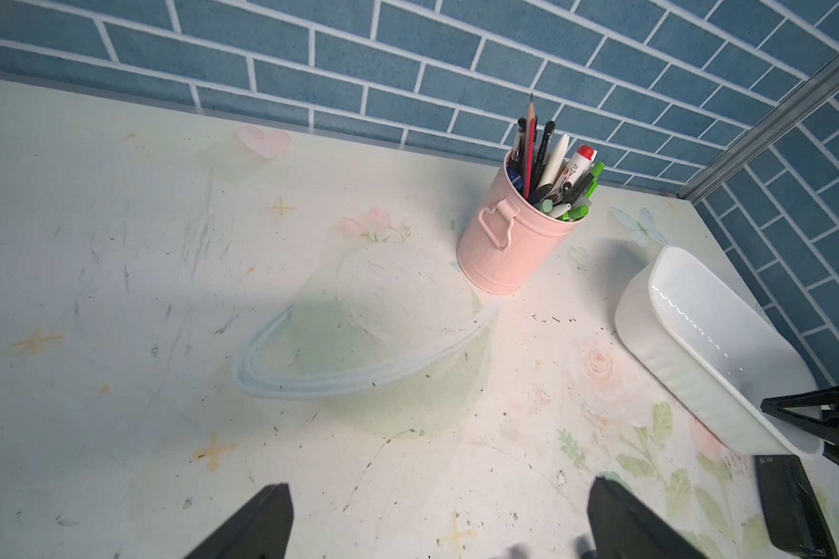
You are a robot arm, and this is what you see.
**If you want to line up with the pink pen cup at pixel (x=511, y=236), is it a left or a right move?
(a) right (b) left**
a

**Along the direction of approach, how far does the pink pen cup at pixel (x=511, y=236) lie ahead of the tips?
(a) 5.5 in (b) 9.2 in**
b

